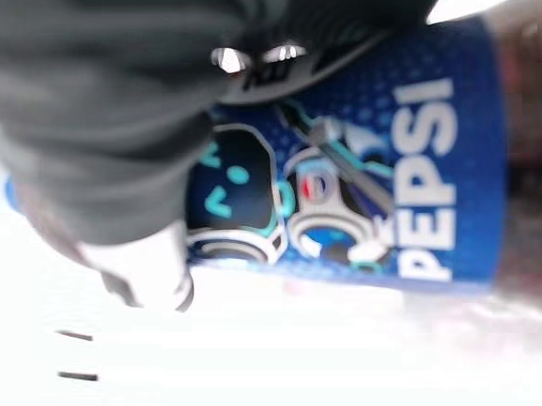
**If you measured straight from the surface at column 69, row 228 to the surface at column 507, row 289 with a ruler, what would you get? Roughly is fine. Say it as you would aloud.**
Ten centimetres

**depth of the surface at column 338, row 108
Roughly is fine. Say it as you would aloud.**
Seven centimetres

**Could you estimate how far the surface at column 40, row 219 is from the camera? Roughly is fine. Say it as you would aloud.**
Eight centimetres

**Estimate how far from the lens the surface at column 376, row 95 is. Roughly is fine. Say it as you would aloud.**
Seven centimetres

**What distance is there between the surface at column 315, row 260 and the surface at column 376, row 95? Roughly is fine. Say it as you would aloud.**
Four centimetres

